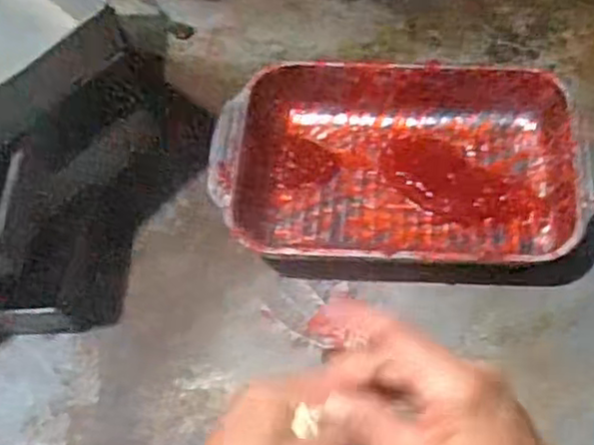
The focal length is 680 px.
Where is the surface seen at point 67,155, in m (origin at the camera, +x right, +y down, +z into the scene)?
(-0.226, -0.061, 0.741)

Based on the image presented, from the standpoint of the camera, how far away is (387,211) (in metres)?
0.827

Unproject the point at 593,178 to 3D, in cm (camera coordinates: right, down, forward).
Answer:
(32.2, -4.7, 72.5)

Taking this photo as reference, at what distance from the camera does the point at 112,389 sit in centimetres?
73.5

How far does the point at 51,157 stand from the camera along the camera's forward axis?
0.725 meters

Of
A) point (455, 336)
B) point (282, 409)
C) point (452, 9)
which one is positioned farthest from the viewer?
point (452, 9)

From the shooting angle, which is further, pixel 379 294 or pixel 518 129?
pixel 518 129

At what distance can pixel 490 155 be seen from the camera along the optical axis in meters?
0.859

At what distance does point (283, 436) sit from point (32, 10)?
1.989 feet

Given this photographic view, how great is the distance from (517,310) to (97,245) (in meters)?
0.478

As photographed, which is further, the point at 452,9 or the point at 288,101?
the point at 452,9

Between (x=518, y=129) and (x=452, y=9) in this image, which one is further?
(x=452, y=9)

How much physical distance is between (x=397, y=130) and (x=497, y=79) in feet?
0.449

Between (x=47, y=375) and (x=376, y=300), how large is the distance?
14.48 inches

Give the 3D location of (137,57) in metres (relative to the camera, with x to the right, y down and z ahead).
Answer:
(-0.160, -0.165, 0.776)

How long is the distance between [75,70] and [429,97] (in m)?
0.417

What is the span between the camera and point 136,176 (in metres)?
0.822

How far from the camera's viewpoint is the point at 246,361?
2.500 feet

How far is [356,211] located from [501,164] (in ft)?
0.633

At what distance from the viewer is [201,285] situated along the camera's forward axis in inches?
30.61

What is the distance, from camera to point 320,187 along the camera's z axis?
2.771ft

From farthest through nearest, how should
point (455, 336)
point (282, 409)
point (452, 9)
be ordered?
1. point (452, 9)
2. point (455, 336)
3. point (282, 409)

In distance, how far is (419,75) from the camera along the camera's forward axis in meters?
0.884
